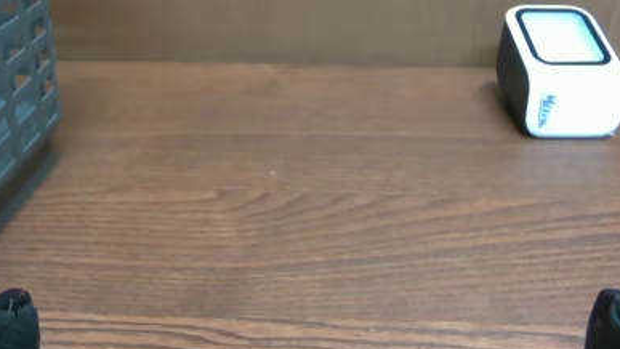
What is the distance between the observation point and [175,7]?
0.592m

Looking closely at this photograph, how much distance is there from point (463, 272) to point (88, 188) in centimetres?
28.6

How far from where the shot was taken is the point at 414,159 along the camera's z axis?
44.5cm

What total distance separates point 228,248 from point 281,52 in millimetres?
330

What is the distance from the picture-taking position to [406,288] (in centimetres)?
32.6

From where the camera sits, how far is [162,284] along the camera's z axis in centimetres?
32.7

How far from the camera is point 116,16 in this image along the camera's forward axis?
1.974 feet

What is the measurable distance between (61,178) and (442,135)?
13.01 inches

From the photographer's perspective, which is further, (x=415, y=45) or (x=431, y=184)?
(x=415, y=45)

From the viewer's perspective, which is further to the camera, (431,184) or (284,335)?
(431,184)

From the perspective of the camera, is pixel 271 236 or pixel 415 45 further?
pixel 415 45

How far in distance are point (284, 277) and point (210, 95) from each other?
0.274 metres

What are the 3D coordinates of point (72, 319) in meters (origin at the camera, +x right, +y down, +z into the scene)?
(-0.137, 0.083, 0.304)

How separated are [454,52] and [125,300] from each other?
460 millimetres

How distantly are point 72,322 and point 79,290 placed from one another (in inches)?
0.96

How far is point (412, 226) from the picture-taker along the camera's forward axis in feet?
1.227

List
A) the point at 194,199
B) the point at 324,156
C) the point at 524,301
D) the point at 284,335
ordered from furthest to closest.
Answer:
the point at 324,156 → the point at 194,199 → the point at 524,301 → the point at 284,335

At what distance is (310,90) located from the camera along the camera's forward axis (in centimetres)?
55.4

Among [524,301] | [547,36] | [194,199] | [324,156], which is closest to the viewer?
[524,301]

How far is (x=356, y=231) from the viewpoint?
0.369 m

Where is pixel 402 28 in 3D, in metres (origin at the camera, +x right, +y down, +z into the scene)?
(0.107, -0.170, 0.593)

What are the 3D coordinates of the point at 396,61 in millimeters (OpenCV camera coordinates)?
(103, -136, 617)

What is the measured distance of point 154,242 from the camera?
0.357 m
